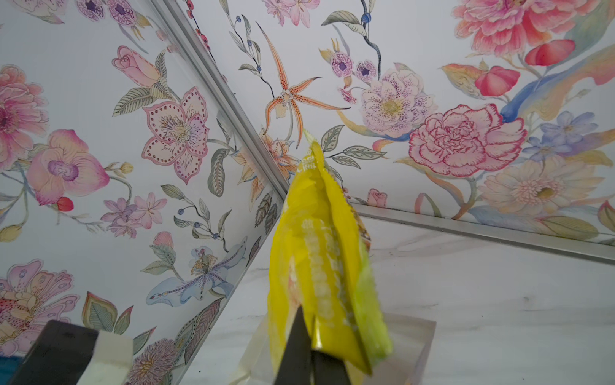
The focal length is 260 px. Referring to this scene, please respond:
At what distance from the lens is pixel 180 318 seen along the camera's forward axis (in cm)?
56.7

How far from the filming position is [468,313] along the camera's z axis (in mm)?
392

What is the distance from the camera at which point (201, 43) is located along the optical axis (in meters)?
0.48

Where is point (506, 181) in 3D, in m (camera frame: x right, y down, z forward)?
(0.317, -0.017, 0.404)

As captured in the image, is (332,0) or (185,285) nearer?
(332,0)

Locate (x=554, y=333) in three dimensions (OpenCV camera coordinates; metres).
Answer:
(0.320, 0.169, 0.341)

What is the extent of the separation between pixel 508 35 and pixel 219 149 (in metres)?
0.53

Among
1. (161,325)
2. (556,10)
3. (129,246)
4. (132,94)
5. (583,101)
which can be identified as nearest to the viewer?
(556,10)

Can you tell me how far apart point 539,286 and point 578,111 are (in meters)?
0.23

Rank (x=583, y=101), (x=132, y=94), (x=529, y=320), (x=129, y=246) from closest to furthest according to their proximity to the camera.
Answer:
(x=583, y=101)
(x=529, y=320)
(x=132, y=94)
(x=129, y=246)

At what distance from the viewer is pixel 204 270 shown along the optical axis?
596 mm

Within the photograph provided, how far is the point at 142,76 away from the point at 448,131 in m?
0.53

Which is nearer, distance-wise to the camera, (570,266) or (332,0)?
(332,0)

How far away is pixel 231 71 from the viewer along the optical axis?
1.671 feet

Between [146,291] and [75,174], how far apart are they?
23.5 cm

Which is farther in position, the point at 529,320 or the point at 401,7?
the point at 529,320

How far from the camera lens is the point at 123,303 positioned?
0.47m

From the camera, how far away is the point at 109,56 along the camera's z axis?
40.3 centimetres

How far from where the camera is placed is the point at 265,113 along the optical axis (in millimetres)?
556

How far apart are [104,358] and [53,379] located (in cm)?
1.9

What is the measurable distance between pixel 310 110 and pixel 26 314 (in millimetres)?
523

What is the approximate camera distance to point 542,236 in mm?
424

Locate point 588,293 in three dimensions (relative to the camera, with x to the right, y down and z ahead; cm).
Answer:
(37.7, 12.6, 34.9)
